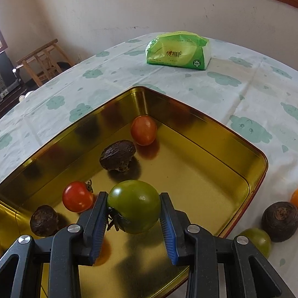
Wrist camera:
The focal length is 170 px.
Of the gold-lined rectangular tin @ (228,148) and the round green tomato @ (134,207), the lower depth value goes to the round green tomato.
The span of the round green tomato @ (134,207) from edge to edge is 0.035 meters.
